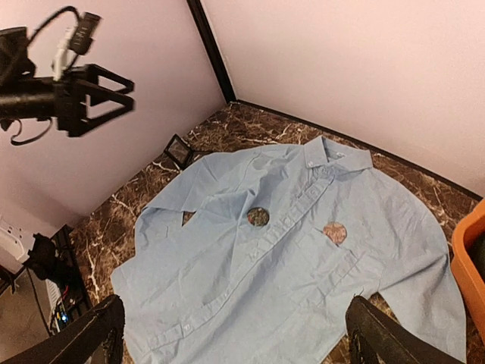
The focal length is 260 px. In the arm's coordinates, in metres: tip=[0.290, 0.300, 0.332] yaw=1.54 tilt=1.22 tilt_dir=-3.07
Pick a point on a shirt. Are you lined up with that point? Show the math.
Shirt: pixel (217, 288)
Going straight down, the gripper lands at: (296, 361)
Error right in the picture ≈ -0.127 m
Error up in the picture ≈ 0.139 m
Picture right, in the arm's axes = (cos(yaw), sin(yaw)) = (cos(1.54), sin(1.54)) = (0.031, 1.000)
Picture up, in the arm's axes = (-sin(yaw), cos(yaw)) = (-1.000, 0.031)
Move = error right * picture right + error up * picture up = -0.127 * (0.031, 1.000) + 0.139 * (-1.000, 0.031) = (-0.143, -0.123) m
Target = tip + move = (0.290, 0.300) + (-0.143, -0.123) = (0.147, 0.177) m
Distance to move = sqrt((-0.143)^2 + (-0.123)^2) = 0.189 m
Lined up (within 0.02 m)? 0.189 >= 0.02, so no
